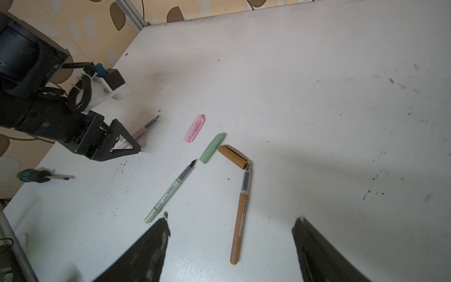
Question: To touch the tan pen near (246, 178) and then the pink pen near (143, 129), should the gripper travel to the left or right?
Answer: left

Question: Reading this image like a line of Arabic text, which would you reach first, the pink pen near (143, 129) or the tan pen near (246, 178)?
Answer: the tan pen

Question: Applying a synthetic depth-of-field filter focused right near the lens, which would lose more detail, the pink pen near (143, 129) or the tan pen near (246, 178)?
Answer: the pink pen

Question: If the two objects were actually the same size, which would look smaller in the image, the pink pen near (143, 129) or the tan pen near (246, 178)?
Answer: the pink pen

Question: Scanning the photo from top to bottom, do you reach the pink pen near (143, 129) before the tan pen near (246, 178)?
Answer: yes

Question: Which vertical edge of the picture, right or left, is furthest from the green pen near (157, 209)?
Answer: right

